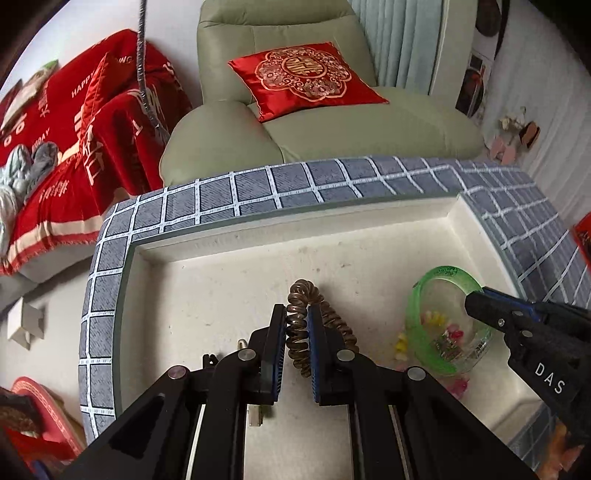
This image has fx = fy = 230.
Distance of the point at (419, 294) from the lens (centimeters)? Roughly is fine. 13
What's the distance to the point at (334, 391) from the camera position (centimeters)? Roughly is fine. 6
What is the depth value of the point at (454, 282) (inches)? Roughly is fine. 6
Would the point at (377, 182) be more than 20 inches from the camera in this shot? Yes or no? no
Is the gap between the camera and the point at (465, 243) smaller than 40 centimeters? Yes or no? yes
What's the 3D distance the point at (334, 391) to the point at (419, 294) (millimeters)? 97
